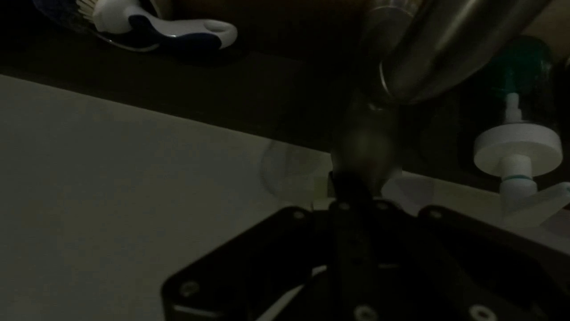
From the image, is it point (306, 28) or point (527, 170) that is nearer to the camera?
point (527, 170)

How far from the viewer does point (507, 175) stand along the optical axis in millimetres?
255

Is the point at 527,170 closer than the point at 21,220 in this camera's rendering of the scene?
Yes

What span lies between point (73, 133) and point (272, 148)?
23.3 cm

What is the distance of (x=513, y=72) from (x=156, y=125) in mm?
371

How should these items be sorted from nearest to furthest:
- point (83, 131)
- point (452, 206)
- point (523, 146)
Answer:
point (523, 146) < point (452, 206) < point (83, 131)

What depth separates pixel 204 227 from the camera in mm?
336

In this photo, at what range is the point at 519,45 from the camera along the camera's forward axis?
29.1 centimetres

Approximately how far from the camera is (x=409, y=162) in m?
0.344

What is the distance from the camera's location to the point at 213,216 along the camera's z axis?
1.115 ft

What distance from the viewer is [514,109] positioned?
0.932 feet

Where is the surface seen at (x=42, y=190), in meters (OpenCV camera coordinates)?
(-0.264, 0.031, 0.353)

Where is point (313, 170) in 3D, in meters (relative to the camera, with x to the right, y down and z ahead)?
(0.028, 0.010, 0.355)

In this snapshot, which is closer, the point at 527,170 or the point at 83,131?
the point at 527,170

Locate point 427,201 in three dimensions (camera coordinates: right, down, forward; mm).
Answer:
(145, 42, 337)

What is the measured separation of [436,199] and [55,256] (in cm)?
38.9

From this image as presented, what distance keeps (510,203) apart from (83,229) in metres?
0.387

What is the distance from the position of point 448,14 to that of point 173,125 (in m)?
0.333

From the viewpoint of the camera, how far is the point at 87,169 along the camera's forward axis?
0.362 m

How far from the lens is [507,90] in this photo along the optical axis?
0.981ft

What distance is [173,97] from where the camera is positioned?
387mm

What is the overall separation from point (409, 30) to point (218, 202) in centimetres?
26.5

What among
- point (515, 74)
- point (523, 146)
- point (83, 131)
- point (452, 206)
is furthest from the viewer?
point (83, 131)
